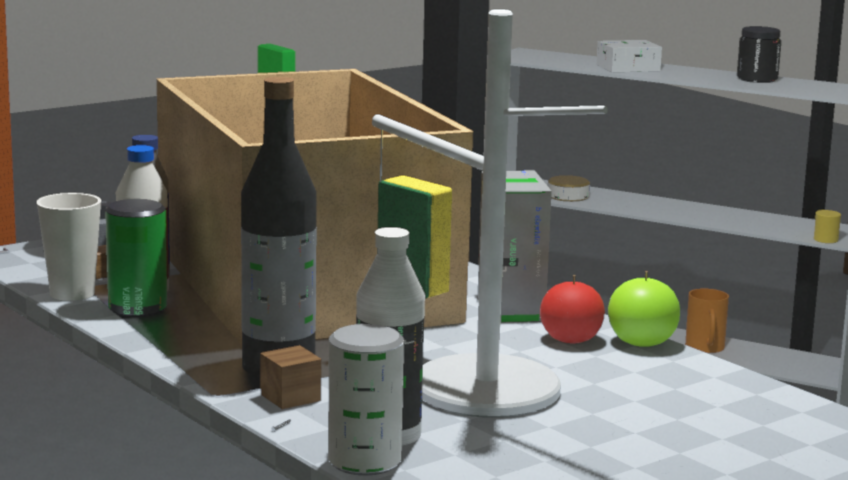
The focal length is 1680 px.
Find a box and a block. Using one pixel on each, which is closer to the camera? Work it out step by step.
Box: pixel (524, 246), depth ≈ 187.5 cm
Block: pixel (291, 377), depth ≈ 163.0 cm
Depths: 163.0 < 187.5
Closer to the camera: block
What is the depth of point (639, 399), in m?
1.682
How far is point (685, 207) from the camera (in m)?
3.340
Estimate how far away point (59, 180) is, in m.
5.607
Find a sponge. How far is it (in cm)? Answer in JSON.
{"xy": [423, 226], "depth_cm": 171.2}
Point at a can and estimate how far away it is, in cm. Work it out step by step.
Location: (136, 257)
Edges: (135, 199), (137, 316)
Span in pixels = sqrt((137 - 135)^2 + (316 - 199)^2) = 117 px
Actual span ≈ 13.1 cm
Depth = focal length * actual span / span in pixels = 1680 * 13.1 / 117 = 188.1 cm
